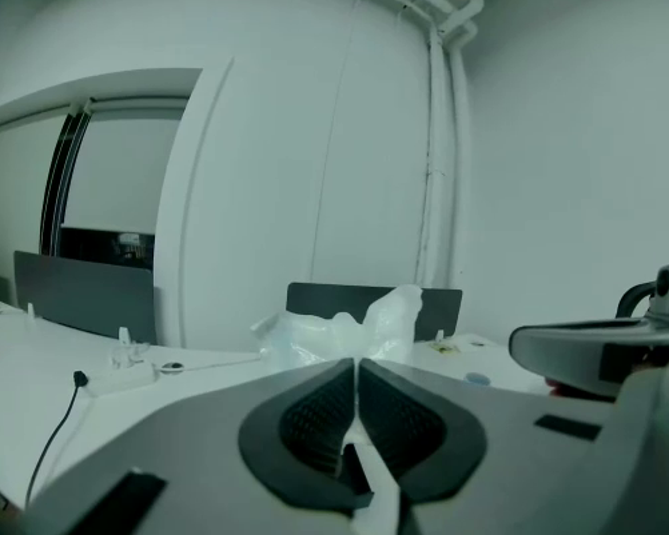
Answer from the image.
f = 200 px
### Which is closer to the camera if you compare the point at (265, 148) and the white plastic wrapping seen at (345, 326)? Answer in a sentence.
Of the two, the point at (265, 148) and the white plastic wrapping seen at (345, 326), the one nearest the camera is the white plastic wrapping seen at (345, 326).

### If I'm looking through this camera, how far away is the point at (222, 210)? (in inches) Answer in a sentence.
The range from the camera to the point at (222, 210) is 25.3 in.

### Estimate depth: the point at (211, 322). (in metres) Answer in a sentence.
The point at (211, 322) sits 0.667 m from the camera.

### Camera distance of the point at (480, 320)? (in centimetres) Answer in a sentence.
The distance from the camera to the point at (480, 320) is 94.4 cm.

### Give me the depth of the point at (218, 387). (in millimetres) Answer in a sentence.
Relative to the camera, the point at (218, 387) sits at a depth of 445 mm.

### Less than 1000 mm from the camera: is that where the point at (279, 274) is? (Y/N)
Y.

